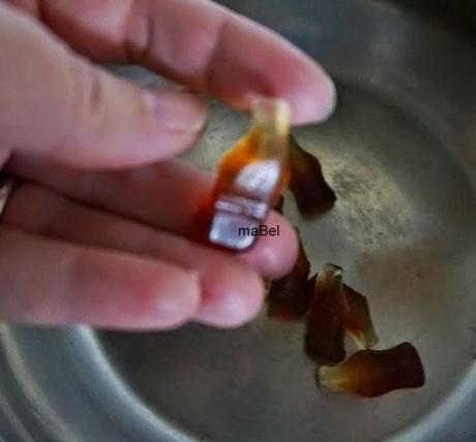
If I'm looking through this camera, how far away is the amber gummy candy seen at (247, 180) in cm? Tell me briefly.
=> The camera sees the amber gummy candy seen at (247, 180) at a depth of 36.7 cm.
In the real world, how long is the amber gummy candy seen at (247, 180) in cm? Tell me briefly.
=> Measured along its longest side, the amber gummy candy seen at (247, 180) is about 3.8 cm.
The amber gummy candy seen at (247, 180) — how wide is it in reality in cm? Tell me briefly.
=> Measured across, the amber gummy candy seen at (247, 180) comes to 1.6 cm.
